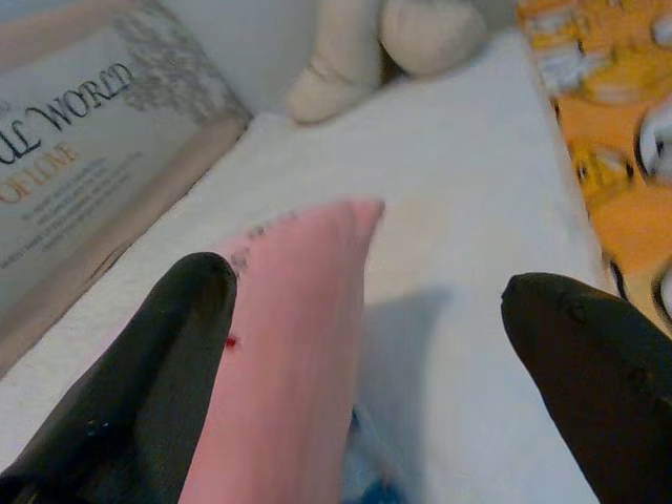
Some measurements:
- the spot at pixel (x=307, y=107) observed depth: 39 inches.
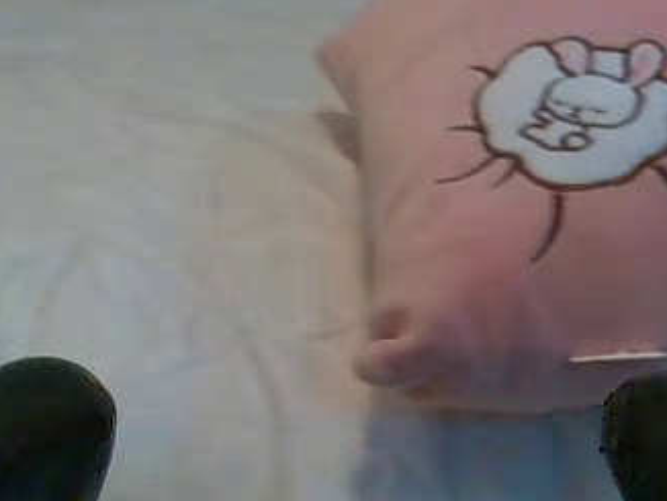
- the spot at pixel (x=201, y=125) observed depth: 24 inches.
